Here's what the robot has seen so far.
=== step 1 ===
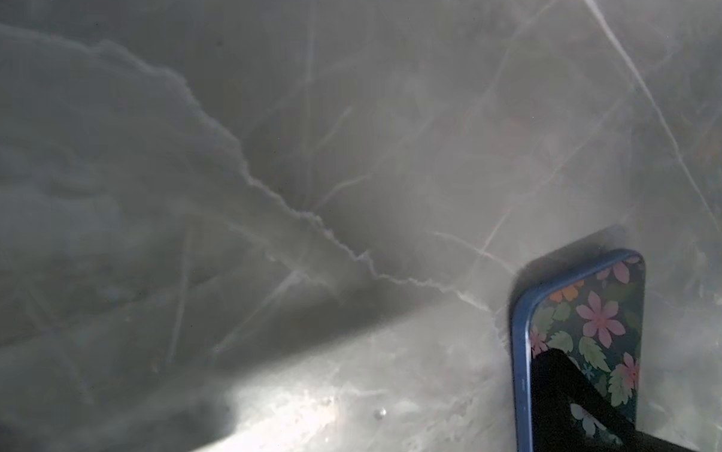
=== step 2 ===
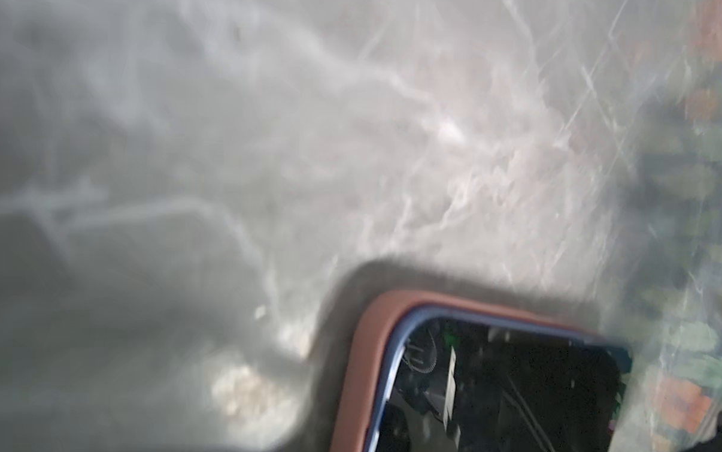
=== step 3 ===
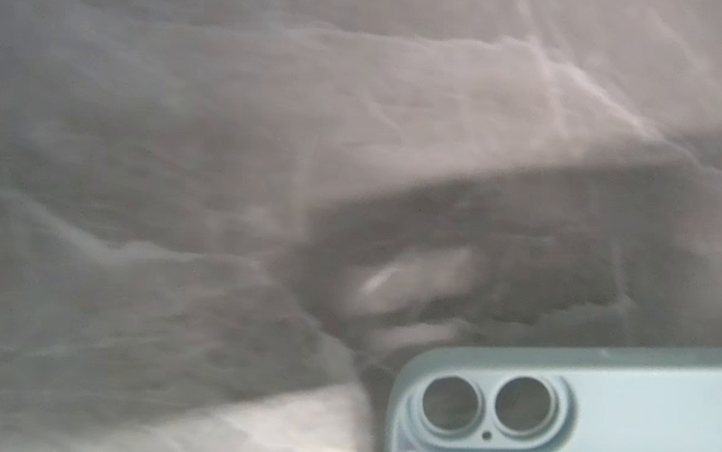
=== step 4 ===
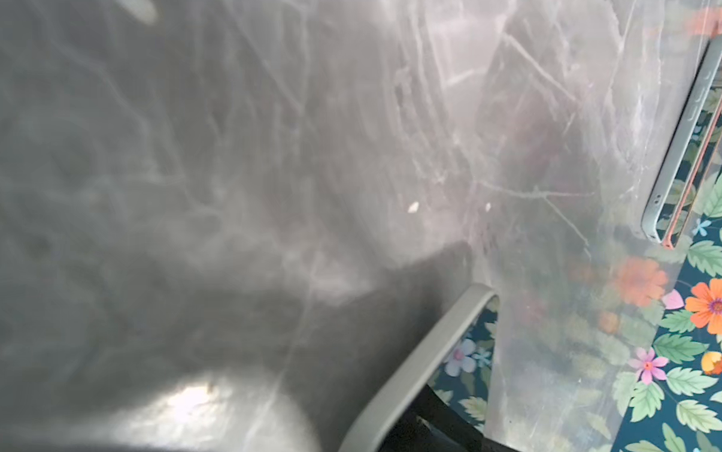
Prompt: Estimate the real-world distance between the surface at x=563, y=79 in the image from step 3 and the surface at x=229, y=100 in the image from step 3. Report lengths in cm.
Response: 9.8 centimetres

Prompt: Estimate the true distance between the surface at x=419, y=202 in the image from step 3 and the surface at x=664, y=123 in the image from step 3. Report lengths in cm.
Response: 8.9 centimetres

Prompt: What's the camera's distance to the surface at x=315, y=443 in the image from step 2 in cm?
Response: 9.2 centimetres

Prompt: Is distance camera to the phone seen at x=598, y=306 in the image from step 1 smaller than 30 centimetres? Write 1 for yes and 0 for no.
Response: 1

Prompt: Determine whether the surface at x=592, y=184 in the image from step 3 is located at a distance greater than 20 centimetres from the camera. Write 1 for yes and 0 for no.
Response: 0

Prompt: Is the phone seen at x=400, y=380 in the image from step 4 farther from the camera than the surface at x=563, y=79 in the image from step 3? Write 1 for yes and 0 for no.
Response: 0

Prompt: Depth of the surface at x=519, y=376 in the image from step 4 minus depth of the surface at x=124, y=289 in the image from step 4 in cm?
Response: 13.7 centimetres

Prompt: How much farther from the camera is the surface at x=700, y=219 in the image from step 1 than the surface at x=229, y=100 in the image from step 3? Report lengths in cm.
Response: 8.7 centimetres

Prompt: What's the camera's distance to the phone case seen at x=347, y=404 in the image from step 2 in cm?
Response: 9.0 centimetres

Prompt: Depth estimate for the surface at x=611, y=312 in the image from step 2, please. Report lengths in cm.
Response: 18.9 centimetres

